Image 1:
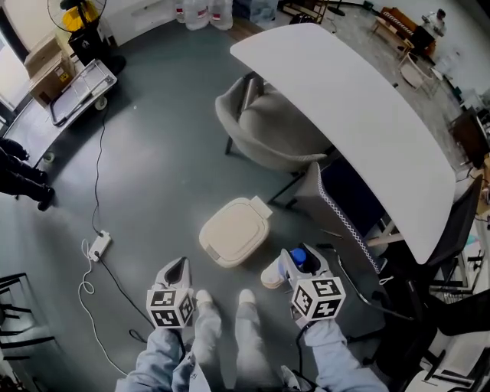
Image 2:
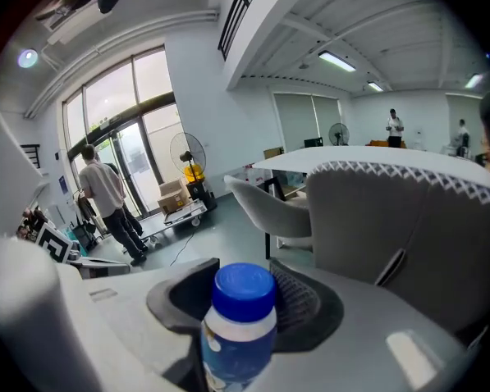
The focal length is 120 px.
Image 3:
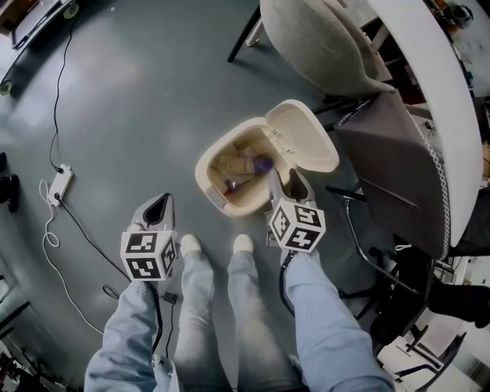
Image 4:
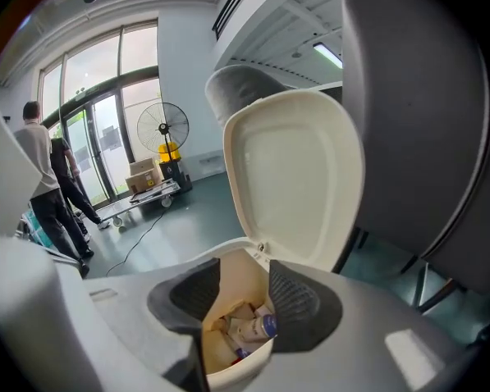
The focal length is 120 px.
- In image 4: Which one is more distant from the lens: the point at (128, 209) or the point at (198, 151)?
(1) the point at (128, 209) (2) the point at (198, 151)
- (2) the point at (198, 151)
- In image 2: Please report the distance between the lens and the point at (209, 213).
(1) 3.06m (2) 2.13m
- (2) 2.13m
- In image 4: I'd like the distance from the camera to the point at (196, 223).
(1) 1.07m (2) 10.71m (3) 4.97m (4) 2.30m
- (1) 1.07m
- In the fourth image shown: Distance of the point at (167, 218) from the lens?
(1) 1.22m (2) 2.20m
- (1) 1.22m
